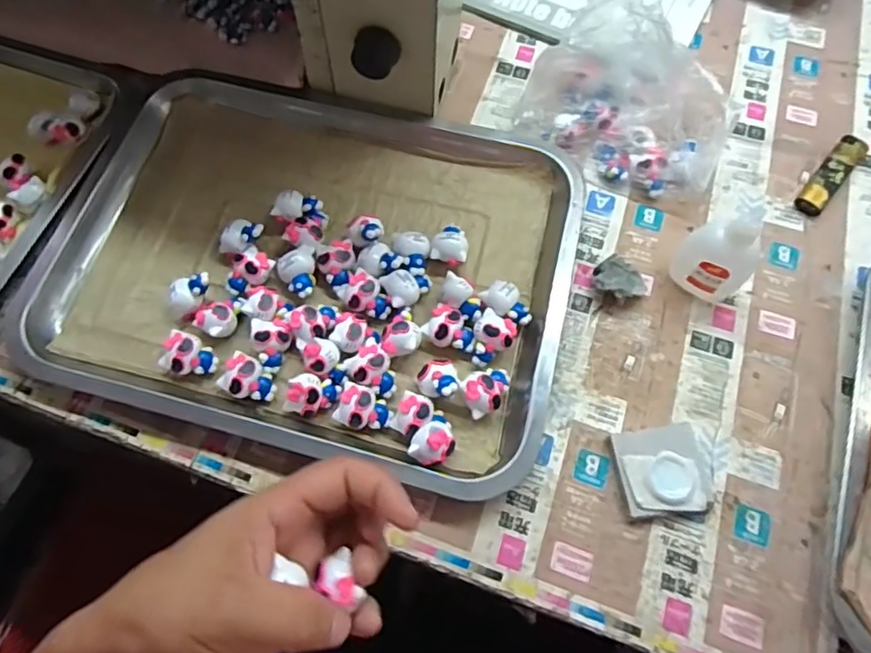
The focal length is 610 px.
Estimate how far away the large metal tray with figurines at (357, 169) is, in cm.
42.4
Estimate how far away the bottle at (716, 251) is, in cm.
38.5
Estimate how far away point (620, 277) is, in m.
0.404
